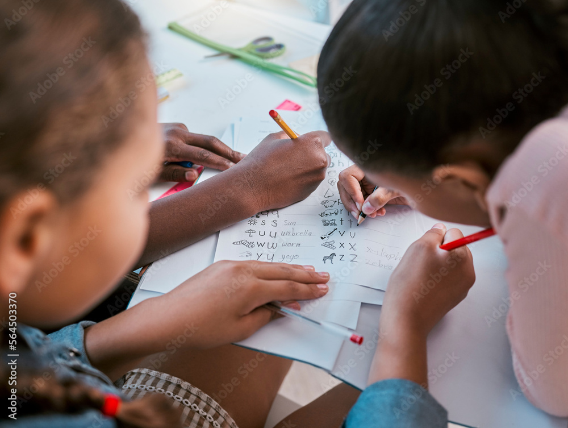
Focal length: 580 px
[request] Guess how far the scissors located at 259,48 is from the lens. Answer in cm. Format: JSON
[reply] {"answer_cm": 82.0}
[request] Guess how far the surface at 222,181 is from the lens. Answer in cm. Format: JSON
[reply] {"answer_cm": 59.6}
[request] Guess how far the red pencil located at 468,239 is from the lens. Answer in cm. Format: JSON
[reply] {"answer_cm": 47.9}
[request] Guess how far the surface at 57,227 is from the lens. Answer in cm. Format: JSON
[reply] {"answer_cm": 34.6}
[request] Guess how far the surface at 434,136 is from the lens. Answer in cm. Format: JSON
[reply] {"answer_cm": 38.2}
[request] Guess how far the surface at 467,155 is from the lens. Answer in cm. Format: JSON
[reply] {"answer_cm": 39.0}
